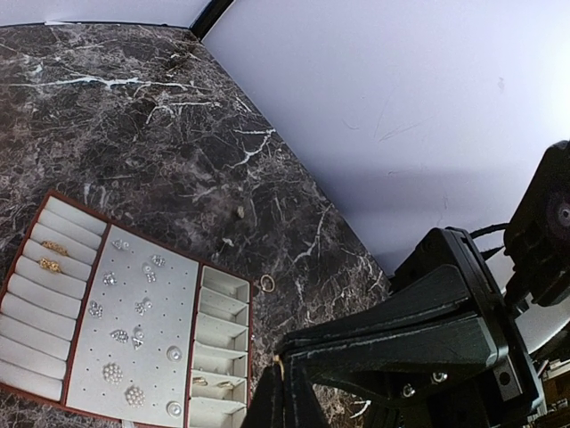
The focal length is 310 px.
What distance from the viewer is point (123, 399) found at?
16.6 cm

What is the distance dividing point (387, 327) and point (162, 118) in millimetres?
367

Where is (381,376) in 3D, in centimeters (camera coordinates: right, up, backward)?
(4.8, -7.4, -12.1)

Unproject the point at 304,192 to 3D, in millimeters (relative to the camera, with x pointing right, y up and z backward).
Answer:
(45, 39, -516)

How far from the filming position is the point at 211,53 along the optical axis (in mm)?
635

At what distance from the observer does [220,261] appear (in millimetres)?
322

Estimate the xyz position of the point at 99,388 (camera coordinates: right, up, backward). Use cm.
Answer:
(-12.0, -11.6, -15.8)

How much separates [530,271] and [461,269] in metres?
0.036

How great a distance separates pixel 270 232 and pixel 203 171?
0.385 feet

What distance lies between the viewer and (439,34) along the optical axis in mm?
427

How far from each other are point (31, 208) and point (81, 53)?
0.244 meters

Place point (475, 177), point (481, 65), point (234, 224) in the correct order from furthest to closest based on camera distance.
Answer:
point (475, 177), point (481, 65), point (234, 224)

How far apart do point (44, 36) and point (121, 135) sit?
20.5cm

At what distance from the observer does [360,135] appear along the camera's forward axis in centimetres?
57.3

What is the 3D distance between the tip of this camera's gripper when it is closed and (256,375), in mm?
212

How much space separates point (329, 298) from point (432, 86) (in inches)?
16.21

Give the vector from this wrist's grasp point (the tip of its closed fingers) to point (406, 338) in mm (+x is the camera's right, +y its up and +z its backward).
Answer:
(44, 9, -6)

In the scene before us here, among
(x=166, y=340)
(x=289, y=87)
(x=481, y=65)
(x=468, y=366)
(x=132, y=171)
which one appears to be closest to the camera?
(x=468, y=366)

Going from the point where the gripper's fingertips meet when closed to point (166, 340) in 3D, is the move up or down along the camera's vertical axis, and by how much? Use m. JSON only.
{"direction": "down", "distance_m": 0.043}

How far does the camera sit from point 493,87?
0.420 meters

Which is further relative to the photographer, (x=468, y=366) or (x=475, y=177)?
(x=475, y=177)

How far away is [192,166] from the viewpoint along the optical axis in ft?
1.193

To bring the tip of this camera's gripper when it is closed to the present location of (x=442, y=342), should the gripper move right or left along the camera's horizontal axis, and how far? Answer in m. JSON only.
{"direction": "right", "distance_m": 0.058}

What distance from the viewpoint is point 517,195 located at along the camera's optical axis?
46.8cm

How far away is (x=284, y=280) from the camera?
1.231ft

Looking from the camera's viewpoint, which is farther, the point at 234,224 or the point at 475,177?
the point at 475,177

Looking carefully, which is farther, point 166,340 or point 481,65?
point 481,65
